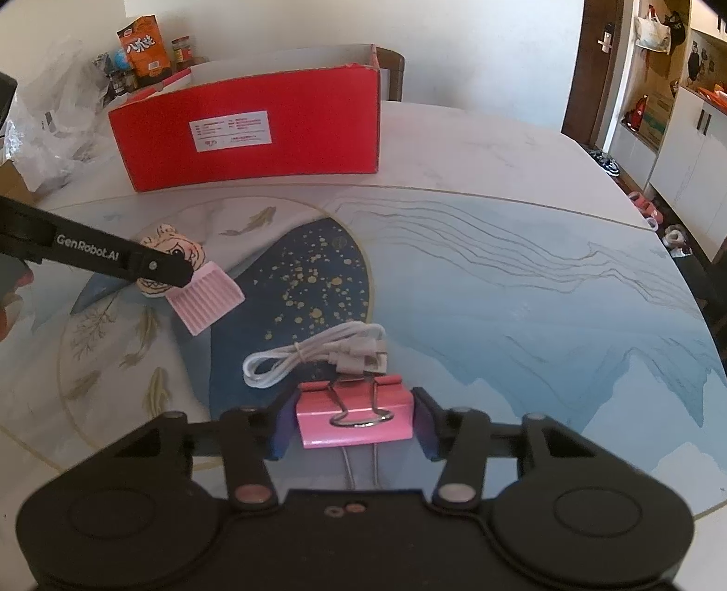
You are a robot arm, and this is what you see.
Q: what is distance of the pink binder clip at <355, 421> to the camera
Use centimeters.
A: ~12.8 cm.
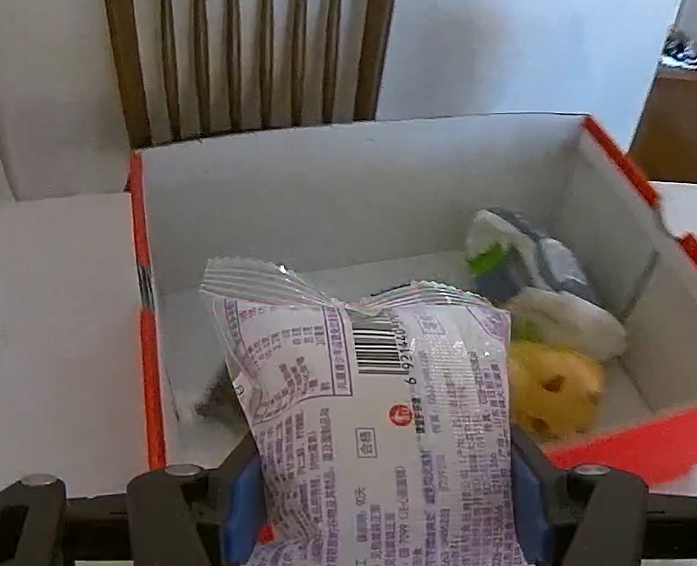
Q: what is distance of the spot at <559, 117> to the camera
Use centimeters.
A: ~38.4 cm.
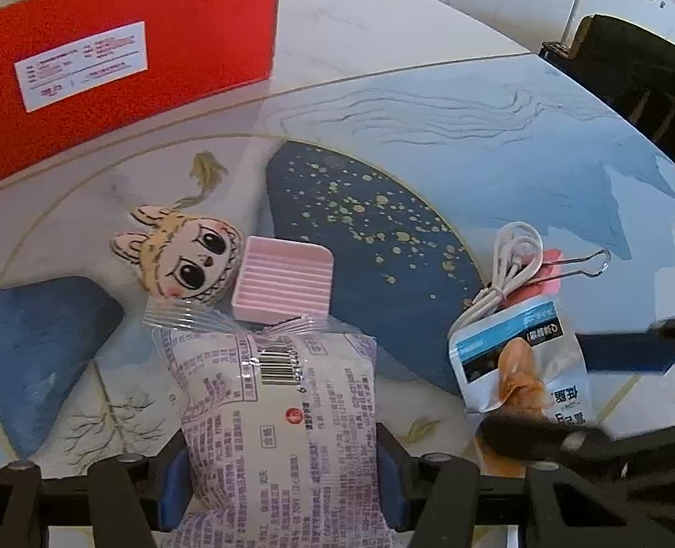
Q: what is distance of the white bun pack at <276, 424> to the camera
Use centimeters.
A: ~12.3 cm.
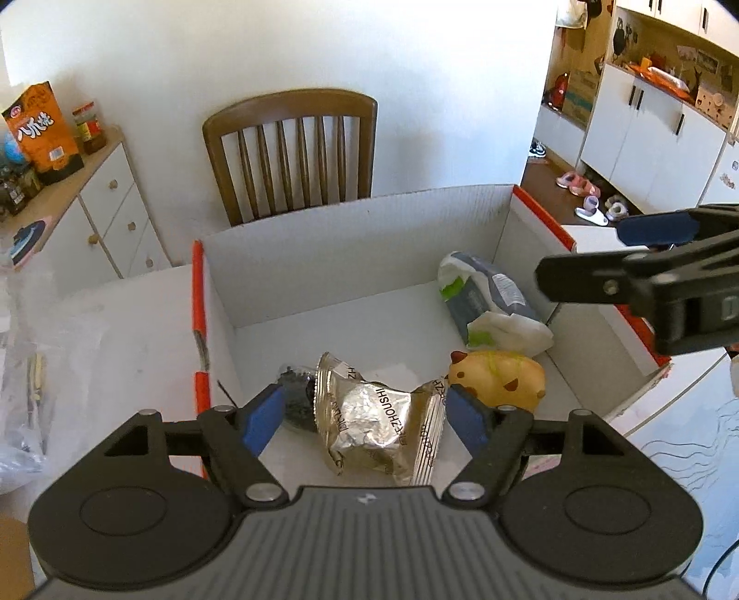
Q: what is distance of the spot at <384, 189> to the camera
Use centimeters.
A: ~106.2 cm.
